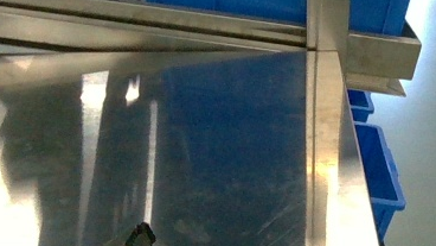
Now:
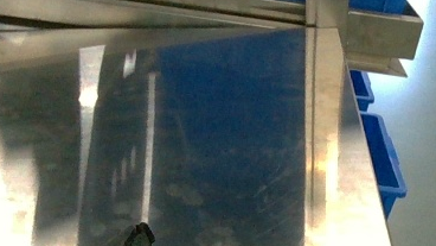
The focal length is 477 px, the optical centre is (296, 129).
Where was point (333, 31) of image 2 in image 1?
[333, 55]
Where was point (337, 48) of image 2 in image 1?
[336, 73]
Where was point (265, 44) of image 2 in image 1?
[267, 69]
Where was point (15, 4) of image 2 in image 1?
[24, 28]
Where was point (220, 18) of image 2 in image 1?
[224, 41]
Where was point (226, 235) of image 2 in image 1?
out of view
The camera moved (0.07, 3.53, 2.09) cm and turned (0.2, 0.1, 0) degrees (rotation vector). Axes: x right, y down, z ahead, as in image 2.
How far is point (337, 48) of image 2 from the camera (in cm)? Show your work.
In image 1: (336, 73)
Lens distortion: small
With the camera's turn undone = (336, 73) rotated by (-0.2, -0.1, 0) degrees = (335, 75)
Parallax in y = 75 − 48 = 27 px
Pixels from centre = 75 − 129 = -54 px
Depth = (focal length × move down − pixels from centre × move ahead) / parallax = (477 × 3.53 − (-54) × 2.09) / 27 = (1683.81 − (-112.86)) / 27 = 1796.67 / 27 = 66.5 cm
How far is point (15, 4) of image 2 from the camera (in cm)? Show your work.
In image 1: (24, 28)
Lens distortion: small
With the camera's turn undone = (24, 28) rotated by (-0.2, -0.1, 0) degrees = (23, 30)
Parallax in y = 30 − 4 = 26 px
Pixels from centre = 30 − 129 = -99 px
Depth = (focal length × move down − pixels from centre × move ahead) / parallax = (477 × 3.53 − (-99) × 2.09) / 26 = (1683.81 − (-206.91)) / 26 = 1890.72 / 26 = 72.7 cm
